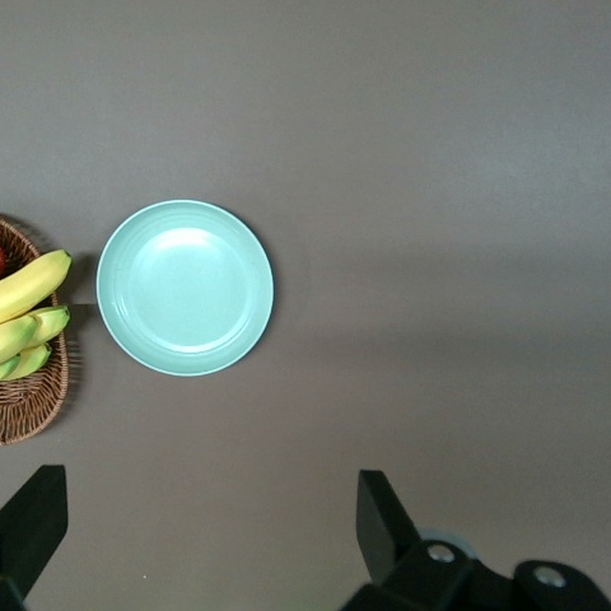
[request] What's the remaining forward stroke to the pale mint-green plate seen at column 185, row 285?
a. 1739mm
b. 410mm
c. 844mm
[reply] b.
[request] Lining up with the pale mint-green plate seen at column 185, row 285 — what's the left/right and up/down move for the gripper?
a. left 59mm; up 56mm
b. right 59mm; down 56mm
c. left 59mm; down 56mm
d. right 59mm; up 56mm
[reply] a.
